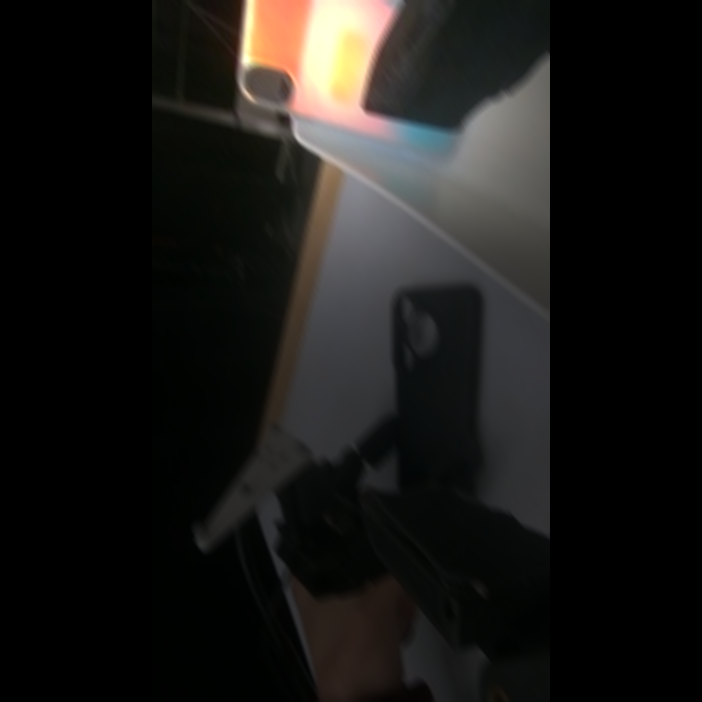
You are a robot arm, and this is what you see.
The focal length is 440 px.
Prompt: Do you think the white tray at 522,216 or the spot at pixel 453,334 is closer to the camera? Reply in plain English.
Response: The white tray at 522,216, by the look of it.

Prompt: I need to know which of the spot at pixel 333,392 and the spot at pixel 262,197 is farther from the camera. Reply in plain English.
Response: The spot at pixel 262,197.

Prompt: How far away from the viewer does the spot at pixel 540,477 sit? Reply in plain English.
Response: The depth is 24.7 centimetres.

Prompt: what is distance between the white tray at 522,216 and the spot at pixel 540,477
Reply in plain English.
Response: I get 14.8 centimetres.

